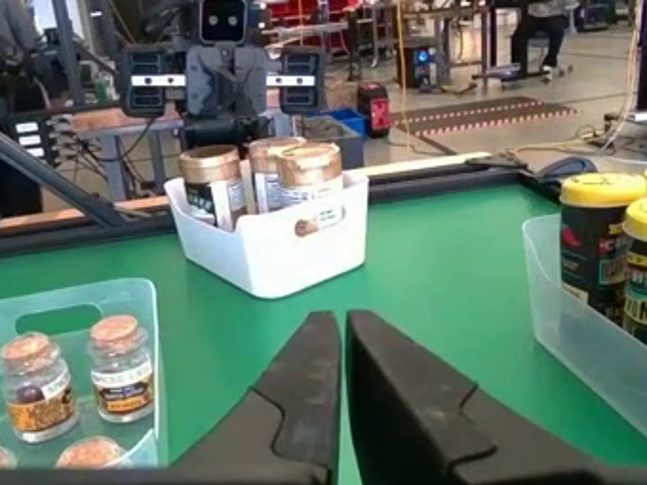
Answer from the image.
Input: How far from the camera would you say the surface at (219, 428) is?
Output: 65mm
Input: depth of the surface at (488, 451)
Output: 62mm
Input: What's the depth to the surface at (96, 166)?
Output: 2207mm
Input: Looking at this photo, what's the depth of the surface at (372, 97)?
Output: 5082mm
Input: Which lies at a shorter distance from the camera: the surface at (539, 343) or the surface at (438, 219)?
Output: The surface at (539, 343)
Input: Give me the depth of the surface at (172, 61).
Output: 544mm
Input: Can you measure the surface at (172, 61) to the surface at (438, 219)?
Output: 336mm
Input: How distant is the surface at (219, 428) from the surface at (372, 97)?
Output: 5174mm
